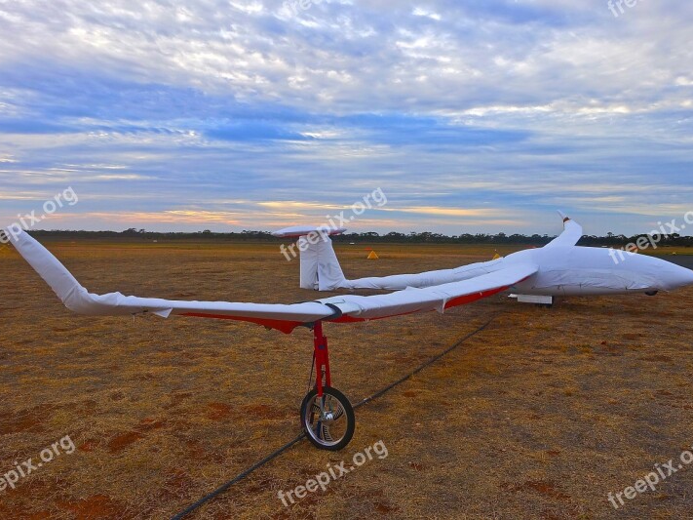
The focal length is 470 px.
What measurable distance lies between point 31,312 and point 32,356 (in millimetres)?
5516

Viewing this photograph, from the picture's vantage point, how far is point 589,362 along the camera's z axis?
8.68 metres

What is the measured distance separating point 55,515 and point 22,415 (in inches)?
111

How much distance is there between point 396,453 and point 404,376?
2.84 m

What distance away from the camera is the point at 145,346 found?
33.0 ft

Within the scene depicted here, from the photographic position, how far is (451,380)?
7.85 metres

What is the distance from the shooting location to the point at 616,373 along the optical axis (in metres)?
7.98

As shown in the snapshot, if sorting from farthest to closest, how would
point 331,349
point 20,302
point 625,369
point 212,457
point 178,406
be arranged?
point 20,302, point 331,349, point 625,369, point 178,406, point 212,457

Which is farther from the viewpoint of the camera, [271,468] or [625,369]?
[625,369]

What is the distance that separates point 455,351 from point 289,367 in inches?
139

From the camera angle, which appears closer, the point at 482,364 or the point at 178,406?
the point at 178,406

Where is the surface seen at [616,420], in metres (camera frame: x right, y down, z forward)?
(3.47, 2.06, 6.01)

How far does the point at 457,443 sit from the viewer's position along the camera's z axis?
5.42 meters

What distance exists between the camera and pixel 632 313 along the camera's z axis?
44.8ft

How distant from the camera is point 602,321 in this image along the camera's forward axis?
495 inches

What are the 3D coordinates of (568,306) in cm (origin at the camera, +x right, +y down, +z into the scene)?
(709, 150, 1495)

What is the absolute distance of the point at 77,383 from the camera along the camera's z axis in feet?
25.1

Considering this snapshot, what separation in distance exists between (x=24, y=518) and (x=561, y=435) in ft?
18.1

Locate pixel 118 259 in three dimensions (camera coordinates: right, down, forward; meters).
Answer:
(-18.38, -0.06, 38.74)

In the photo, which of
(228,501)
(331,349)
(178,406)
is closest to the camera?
(228,501)

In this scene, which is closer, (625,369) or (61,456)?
(61,456)

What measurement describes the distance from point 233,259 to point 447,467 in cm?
3711

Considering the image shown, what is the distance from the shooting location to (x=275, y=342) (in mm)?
10214
